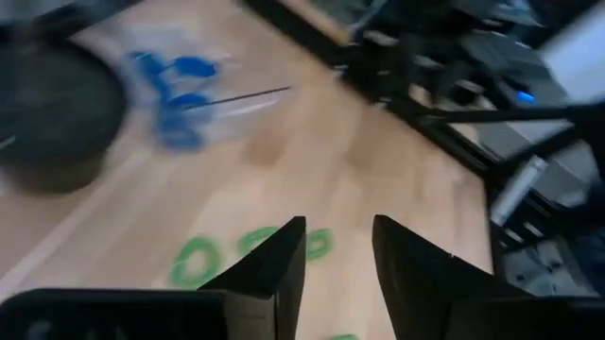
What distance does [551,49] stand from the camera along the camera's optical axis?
2.684m

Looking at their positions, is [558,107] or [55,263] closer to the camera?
[55,263]

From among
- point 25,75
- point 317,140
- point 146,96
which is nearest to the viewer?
point 25,75

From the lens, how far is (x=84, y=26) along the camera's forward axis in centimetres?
37.1

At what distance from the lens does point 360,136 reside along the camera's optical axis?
54.8 cm

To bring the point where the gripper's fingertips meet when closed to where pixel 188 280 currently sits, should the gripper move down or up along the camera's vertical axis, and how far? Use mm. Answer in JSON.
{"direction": "down", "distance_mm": 88}

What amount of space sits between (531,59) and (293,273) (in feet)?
4.621

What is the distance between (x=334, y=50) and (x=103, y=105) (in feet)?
1.517

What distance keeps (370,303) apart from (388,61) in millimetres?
326

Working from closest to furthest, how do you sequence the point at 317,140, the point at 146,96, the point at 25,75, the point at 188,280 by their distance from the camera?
the point at 25,75 < the point at 188,280 < the point at 146,96 < the point at 317,140

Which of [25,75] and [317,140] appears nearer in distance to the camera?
[25,75]

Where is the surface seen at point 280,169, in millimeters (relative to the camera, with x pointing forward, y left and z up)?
(427, 35, 6)

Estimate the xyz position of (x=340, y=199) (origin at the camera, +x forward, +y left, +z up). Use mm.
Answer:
(457, -53, -39)

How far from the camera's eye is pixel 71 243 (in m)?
0.273

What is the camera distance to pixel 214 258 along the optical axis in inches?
12.90

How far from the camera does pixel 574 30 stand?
255.8 cm

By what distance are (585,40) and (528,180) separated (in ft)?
9.687

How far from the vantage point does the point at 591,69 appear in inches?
102.02

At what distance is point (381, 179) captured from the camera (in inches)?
20.48

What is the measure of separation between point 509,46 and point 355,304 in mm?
1124

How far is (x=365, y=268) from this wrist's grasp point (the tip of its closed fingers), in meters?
0.338

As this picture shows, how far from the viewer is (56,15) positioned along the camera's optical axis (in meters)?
0.352

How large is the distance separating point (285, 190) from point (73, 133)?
24.3 cm

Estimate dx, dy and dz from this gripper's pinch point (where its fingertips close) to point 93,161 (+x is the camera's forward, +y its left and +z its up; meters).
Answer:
(0.147, 0.190, 0.029)

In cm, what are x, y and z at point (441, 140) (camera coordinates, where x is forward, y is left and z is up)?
(64.6, -29.0, 7.1)

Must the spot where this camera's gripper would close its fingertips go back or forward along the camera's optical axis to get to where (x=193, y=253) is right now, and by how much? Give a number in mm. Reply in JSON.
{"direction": "forward", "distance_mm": 209}

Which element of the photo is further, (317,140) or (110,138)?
(317,140)
